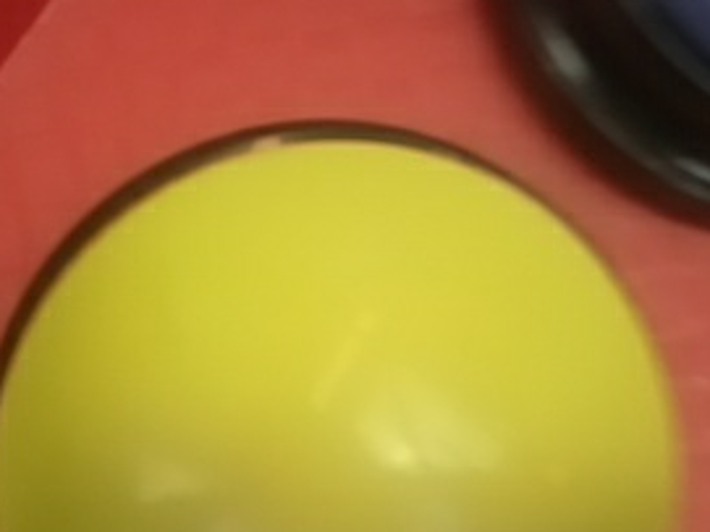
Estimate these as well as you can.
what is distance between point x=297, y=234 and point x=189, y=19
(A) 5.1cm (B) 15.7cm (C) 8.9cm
A
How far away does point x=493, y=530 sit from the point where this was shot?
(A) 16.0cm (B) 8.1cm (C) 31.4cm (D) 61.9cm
B
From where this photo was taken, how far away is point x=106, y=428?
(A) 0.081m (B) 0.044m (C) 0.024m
A
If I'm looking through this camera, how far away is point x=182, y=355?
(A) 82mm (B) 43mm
A
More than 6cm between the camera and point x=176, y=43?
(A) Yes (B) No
A
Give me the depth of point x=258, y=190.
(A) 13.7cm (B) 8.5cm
B
